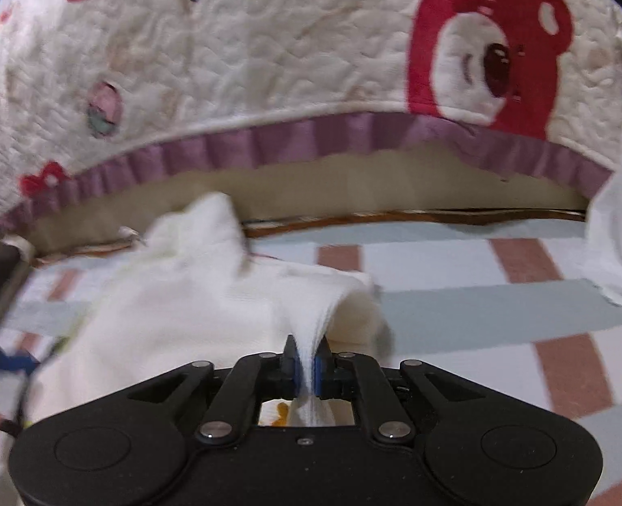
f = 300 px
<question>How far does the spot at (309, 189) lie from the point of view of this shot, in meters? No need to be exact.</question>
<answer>around 0.33 meters</answer>
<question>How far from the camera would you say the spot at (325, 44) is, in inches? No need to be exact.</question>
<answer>around 9 inches</answer>
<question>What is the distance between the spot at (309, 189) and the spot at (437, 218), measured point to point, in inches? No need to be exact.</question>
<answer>around 6 inches</answer>
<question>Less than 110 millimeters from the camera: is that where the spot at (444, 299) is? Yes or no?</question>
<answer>no</answer>
